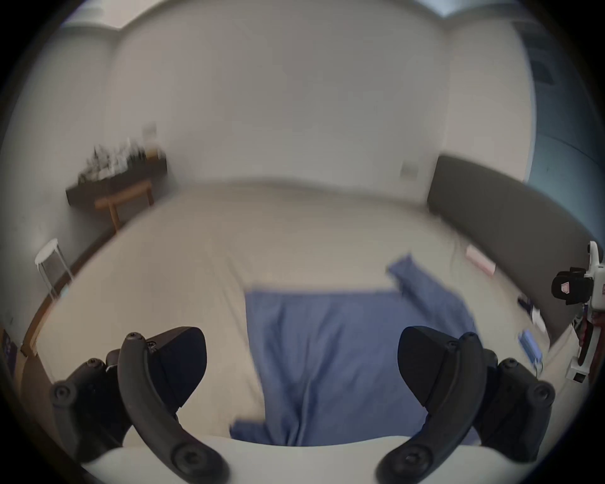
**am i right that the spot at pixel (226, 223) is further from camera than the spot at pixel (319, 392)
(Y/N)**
Y

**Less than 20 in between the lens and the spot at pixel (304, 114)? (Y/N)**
N

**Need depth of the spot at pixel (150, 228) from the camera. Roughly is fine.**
roughly 24 in

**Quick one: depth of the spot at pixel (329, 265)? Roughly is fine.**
roughly 22 in

